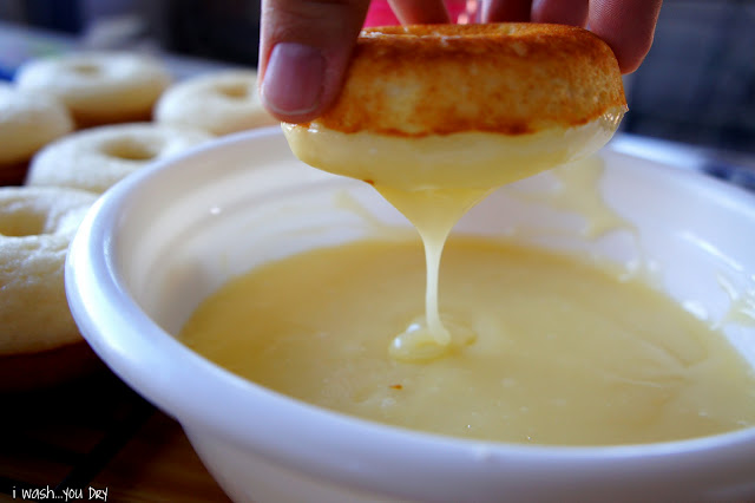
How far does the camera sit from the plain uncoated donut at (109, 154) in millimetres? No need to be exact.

It's about 371 mm away.

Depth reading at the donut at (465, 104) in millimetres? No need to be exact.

Depth: 225 mm.

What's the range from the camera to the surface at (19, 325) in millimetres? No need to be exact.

260 mm or so.

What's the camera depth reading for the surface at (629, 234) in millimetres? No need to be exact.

Roughly 334 mm from the viewpoint.

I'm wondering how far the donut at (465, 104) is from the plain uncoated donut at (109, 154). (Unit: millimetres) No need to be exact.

My estimate is 190 mm.

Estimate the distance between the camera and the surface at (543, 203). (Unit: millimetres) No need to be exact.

That's 345 mm.

